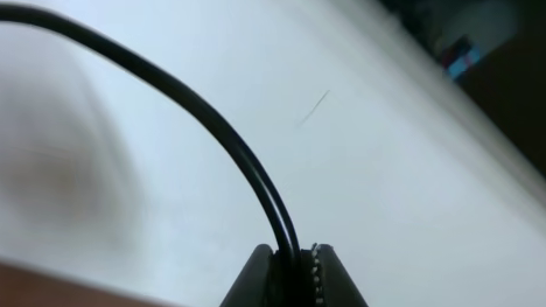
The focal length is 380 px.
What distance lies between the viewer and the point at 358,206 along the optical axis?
363 mm

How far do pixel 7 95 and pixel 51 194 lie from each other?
9.4 centimetres

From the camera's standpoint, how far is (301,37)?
0.841 ft

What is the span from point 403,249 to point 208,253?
0.207 meters

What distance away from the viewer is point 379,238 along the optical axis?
396 millimetres

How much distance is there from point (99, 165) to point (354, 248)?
0.843ft

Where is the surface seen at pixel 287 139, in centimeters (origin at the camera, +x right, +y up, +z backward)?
(1.2, 1.2, -30.8)

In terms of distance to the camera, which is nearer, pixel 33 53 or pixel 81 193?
pixel 33 53

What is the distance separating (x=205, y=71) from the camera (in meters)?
0.266

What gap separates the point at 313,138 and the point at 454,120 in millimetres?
131

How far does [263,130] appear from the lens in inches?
11.82

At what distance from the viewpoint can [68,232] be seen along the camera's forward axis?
0.353m

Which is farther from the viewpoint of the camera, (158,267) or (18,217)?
(158,267)

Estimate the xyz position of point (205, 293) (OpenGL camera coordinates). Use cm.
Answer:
(-7.3, -15.4, -43.2)

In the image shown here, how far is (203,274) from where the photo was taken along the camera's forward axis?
0.410 m

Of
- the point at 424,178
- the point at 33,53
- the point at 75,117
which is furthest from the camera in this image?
the point at 424,178

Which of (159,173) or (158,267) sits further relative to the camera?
(158,267)

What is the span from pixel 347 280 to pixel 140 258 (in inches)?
13.79

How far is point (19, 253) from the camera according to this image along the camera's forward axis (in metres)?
0.369

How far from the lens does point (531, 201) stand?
16.72 inches

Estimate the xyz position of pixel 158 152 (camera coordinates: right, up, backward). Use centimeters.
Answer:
(-9.0, 0.1, -30.7)

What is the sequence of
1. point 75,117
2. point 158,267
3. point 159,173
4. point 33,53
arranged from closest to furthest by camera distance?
1. point 33,53
2. point 75,117
3. point 159,173
4. point 158,267

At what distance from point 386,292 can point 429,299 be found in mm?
71
